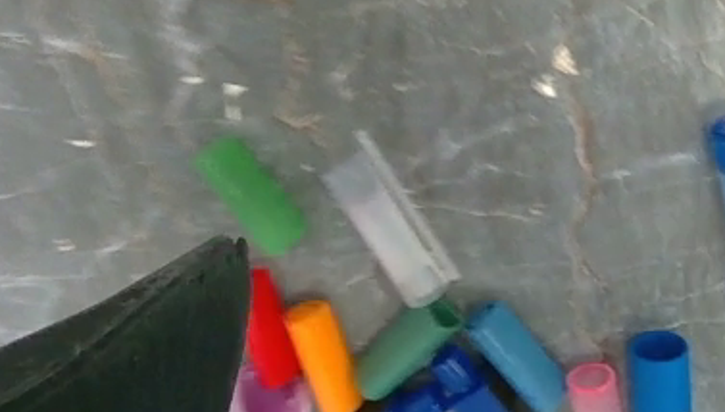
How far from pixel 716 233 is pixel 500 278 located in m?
0.054

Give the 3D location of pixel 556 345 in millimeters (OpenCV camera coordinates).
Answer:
(51, 36, 213)

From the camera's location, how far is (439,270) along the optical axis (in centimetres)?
20.6

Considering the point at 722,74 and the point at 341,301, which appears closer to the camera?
the point at 722,74

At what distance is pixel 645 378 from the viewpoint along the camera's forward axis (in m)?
0.198

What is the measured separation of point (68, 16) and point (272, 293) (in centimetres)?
8.3

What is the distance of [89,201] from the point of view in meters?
0.226

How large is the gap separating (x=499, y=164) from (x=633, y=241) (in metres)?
0.038

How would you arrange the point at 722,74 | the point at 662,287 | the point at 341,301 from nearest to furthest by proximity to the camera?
the point at 722,74
the point at 662,287
the point at 341,301

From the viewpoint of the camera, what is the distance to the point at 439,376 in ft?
0.704

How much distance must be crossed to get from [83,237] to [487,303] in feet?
0.348

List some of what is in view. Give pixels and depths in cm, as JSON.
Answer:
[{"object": "dozen pen caps", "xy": [325, 359], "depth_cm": 22.0}]

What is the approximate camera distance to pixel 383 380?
0.217m

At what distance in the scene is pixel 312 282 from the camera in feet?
0.726

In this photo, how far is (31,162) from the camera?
0.737ft

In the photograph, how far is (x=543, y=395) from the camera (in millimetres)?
210

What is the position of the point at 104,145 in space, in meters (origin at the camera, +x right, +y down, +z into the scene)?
(-0.062, -0.015, 0.218)

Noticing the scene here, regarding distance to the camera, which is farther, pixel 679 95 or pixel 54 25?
pixel 54 25
